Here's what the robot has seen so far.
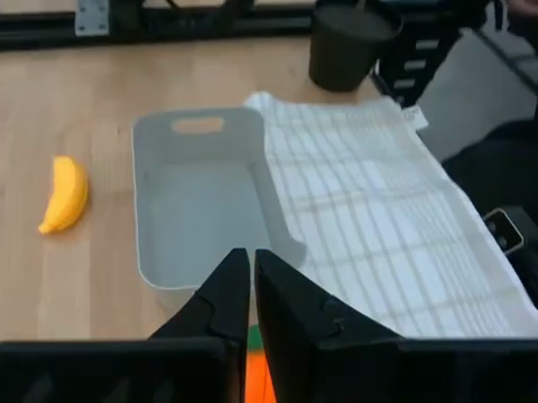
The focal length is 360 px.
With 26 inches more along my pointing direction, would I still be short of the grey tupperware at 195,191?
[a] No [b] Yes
a

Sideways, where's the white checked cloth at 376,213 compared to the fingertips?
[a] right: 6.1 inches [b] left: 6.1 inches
a

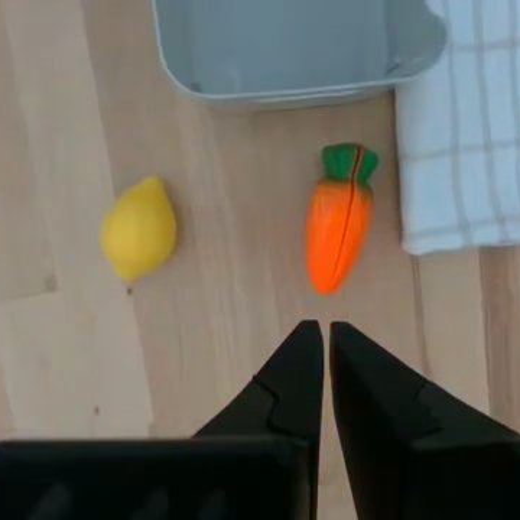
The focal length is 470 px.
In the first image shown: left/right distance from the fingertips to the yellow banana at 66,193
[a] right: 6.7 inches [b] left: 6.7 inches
b

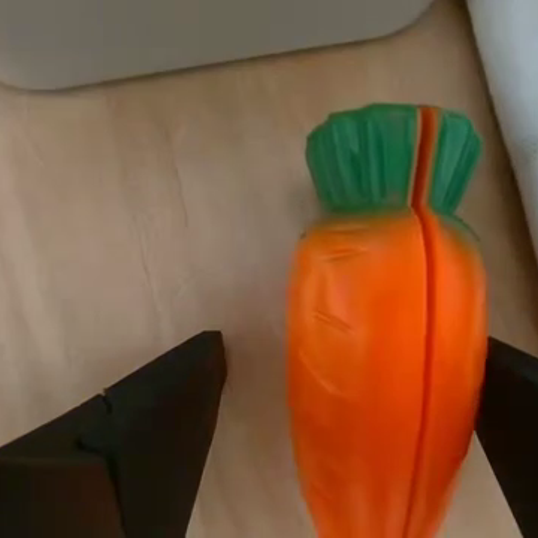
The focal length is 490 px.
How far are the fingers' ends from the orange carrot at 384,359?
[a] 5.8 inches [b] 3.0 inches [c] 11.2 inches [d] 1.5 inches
d

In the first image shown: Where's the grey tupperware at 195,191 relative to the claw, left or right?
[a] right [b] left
b

